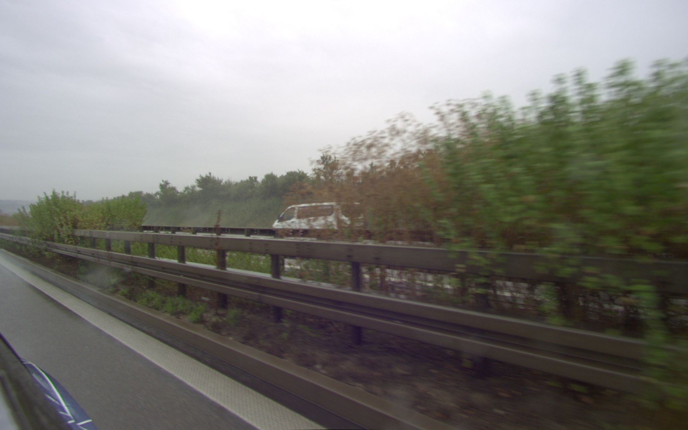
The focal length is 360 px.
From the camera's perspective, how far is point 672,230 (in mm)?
1888

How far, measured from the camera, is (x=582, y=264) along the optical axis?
2083 millimetres

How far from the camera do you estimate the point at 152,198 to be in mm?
74249

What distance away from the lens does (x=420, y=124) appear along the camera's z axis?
426 cm

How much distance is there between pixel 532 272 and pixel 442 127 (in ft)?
5.74

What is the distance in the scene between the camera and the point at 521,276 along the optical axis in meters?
2.50

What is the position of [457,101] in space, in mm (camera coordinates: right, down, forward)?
(971, -889, 2922)

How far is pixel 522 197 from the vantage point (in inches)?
89.0

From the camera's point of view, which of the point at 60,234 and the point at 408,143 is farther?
the point at 60,234

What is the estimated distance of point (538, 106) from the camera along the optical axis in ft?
8.84

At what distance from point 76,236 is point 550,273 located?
12415mm

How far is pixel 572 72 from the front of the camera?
7.26 ft

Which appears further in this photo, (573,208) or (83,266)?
(83,266)

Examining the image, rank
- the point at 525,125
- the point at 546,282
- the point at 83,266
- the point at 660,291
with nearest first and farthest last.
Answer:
the point at 660,291 < the point at 546,282 < the point at 525,125 < the point at 83,266

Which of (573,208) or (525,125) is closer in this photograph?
(573,208)

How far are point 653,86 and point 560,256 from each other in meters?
1.01

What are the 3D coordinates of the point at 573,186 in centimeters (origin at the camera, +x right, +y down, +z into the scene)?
(149, -17, 227)

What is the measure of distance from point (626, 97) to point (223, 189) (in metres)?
53.4

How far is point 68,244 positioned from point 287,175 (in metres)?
33.3

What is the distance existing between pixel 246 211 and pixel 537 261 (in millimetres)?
46175

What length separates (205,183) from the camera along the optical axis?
55533 mm

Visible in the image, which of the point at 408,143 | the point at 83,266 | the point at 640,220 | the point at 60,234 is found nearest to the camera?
the point at 640,220

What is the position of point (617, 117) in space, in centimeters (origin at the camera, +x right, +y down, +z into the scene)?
(150, -50, 192)
